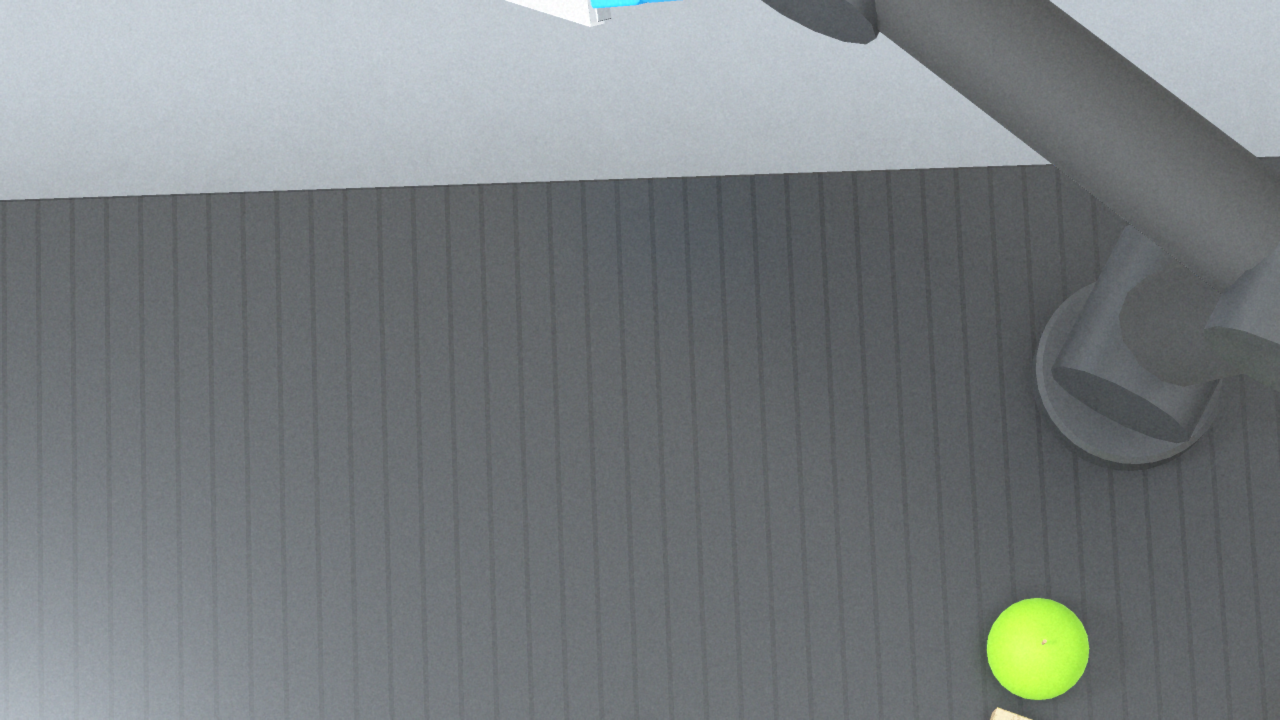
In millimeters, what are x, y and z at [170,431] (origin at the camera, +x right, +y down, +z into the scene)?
(-316, 48, 2590)

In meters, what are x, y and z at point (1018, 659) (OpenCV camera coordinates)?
(0.247, 0.195, 2.507)

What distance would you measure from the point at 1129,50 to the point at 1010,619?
1142 mm

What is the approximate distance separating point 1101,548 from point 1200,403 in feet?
0.618

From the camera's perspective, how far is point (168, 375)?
2.598 m

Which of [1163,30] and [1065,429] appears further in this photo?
[1163,30]

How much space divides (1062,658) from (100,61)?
4.488 ft

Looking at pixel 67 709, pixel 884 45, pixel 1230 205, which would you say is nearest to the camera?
pixel 1230 205

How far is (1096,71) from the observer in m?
2.202

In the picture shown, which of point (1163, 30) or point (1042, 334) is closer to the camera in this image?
point (1042, 334)

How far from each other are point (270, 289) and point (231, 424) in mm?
96

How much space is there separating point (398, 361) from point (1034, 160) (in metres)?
1.077

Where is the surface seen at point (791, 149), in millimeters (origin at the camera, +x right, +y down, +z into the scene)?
(139, -193, 3523)

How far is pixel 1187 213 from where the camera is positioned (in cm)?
217.9

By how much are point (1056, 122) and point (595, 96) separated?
4.464 ft

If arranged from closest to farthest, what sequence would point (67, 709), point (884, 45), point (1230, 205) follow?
1. point (1230, 205)
2. point (67, 709)
3. point (884, 45)

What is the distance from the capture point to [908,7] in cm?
223.1

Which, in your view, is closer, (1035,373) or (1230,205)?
(1230,205)

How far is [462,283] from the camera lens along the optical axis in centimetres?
261.2

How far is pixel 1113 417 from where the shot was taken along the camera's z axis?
2.486m

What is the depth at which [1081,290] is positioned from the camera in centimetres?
258.2

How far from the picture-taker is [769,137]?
11.566 feet

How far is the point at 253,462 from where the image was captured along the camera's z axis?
8.485 ft
